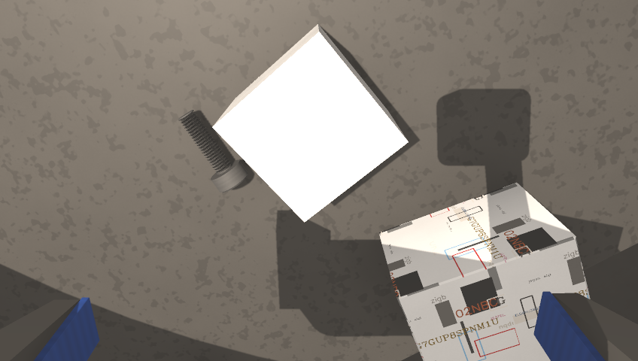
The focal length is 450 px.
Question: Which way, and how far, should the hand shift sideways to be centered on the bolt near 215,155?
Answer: left by 54 millimetres

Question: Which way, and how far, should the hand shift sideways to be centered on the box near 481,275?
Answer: right by 77 millimetres

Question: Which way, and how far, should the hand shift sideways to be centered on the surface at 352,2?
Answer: right by 19 millimetres

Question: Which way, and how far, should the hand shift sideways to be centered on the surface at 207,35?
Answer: left by 55 millimetres

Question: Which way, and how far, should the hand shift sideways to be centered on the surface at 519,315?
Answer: right by 99 millimetres

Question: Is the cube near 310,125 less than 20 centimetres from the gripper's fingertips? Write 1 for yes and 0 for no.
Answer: 1

